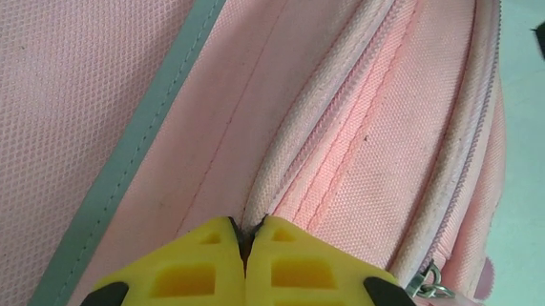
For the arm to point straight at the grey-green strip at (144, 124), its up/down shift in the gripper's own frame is 1.3 centimeters up.
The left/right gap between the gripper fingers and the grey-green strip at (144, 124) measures 3.2 centimeters to the left.
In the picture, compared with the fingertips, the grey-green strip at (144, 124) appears higher.
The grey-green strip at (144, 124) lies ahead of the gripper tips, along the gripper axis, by 3.6 centimeters.
